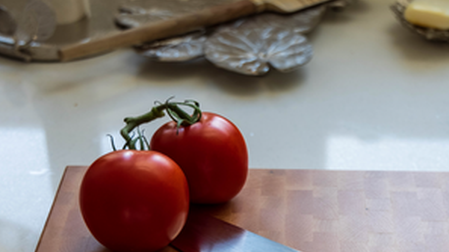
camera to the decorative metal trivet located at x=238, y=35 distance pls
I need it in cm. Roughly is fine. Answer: Close to 122 cm.
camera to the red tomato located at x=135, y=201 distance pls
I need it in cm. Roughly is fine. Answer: Close to 89 cm.
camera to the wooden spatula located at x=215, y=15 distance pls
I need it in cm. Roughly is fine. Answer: Close to 124 cm.
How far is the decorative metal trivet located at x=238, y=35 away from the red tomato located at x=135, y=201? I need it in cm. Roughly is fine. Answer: About 38 cm, straight-line.
